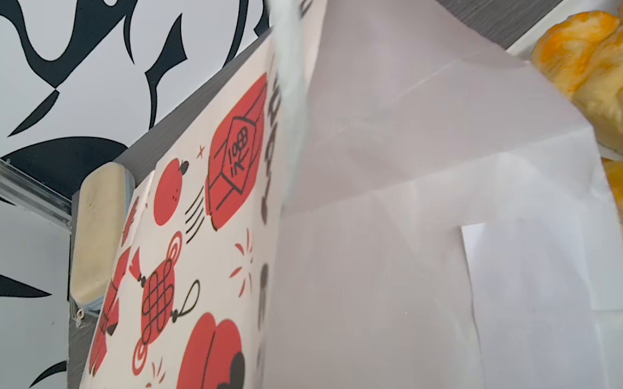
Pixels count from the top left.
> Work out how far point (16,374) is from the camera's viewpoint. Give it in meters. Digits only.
0.433
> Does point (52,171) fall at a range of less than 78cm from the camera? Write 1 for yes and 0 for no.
1
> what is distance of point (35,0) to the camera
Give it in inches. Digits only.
17.5
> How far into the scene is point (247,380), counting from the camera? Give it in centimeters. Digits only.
9.3
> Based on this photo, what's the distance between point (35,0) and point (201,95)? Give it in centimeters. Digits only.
22.8
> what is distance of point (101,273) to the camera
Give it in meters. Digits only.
0.409
